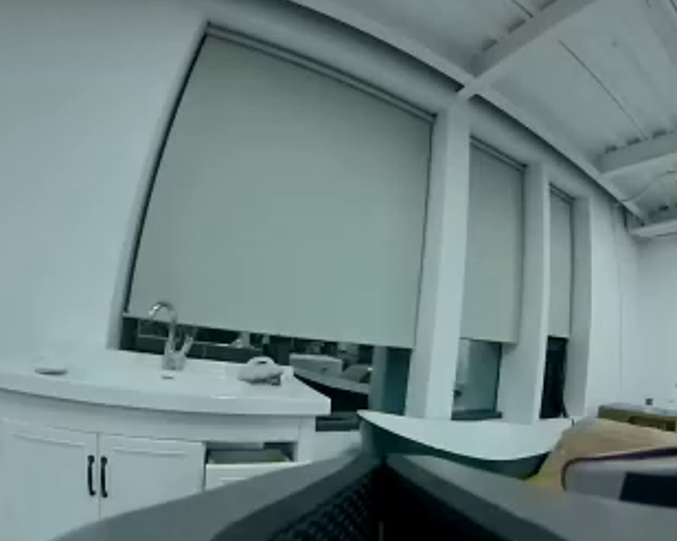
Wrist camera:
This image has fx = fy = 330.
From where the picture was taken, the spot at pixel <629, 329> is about 2986 millimeters away.
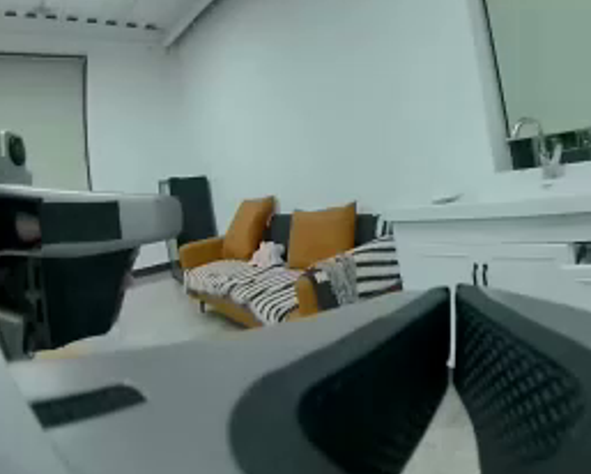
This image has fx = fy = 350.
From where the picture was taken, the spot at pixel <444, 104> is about 1462 millimeters away.
